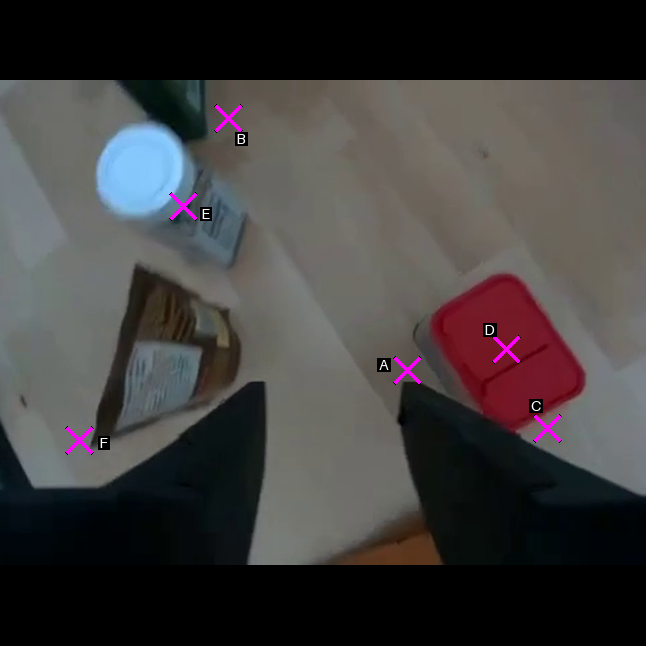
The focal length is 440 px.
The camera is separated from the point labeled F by 305 millimetres.
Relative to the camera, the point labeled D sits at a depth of 207 millimetres.
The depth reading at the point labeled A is 290 millimetres.
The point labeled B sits 315 millimetres from the camera.
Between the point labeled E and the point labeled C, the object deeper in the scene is the point labeled C.
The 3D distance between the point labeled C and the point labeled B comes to 300 millimetres.
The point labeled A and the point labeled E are 171 millimetres apart.
